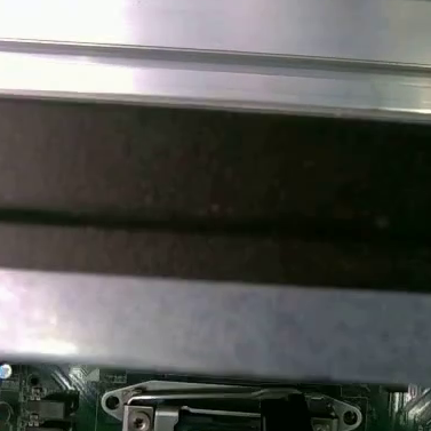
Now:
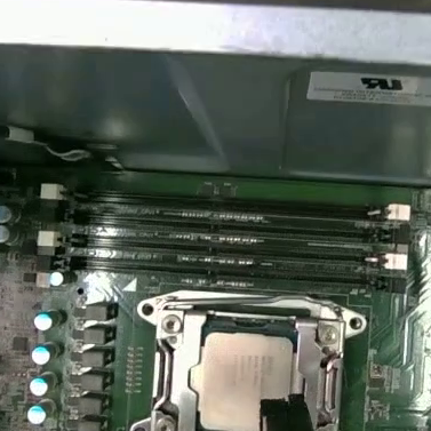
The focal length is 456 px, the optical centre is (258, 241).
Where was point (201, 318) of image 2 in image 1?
[174, 415]
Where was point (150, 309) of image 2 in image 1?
[115, 401]
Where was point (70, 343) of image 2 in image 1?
out of view
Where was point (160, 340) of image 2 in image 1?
out of view
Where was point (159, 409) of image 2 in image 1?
out of view
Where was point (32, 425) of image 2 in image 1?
out of view
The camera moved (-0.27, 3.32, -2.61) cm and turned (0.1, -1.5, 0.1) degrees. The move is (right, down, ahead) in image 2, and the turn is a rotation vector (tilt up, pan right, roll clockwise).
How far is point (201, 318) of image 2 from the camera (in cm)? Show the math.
In image 1: (174, 415)
Lens distortion: small
With the camera's turn undone = (174, 415) rotated by (-0.1, 1.5, -0.1) degrees = (187, 415)
Shift in y = 415 − 318 = 97 px
Pixels from centre = 415 − 241 = 174 px
Depth = (focal length × move down − pixels from centre × move ahead) ÷ shift = (456 × 3.32 − 174 × (-2.61)) ÷ 97 = (1513.92 − (-454.14)) ÷ 97 = 1968.06 ÷ 97 = 20.3 cm
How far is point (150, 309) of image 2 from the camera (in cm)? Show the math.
In image 1: (115, 401)
Lens distortion: small
With the camera's turn undone = (115, 401) rotated by (-0.1, 1.5, -0.1) degrees = (128, 401)
Shift in y = 401 − 309 = 92 px
Pixels from centre = 401 − 241 = 160 px
Depth = (focal length × move down − pixels from centre × move ahead) ÷ shift = (456 × 3.32 − 160 × (-2.61)) ÷ 92 = (1513.92 − (-417.6)) ÷ 92 = 1931.52 ÷ 92 = 21.0 cm
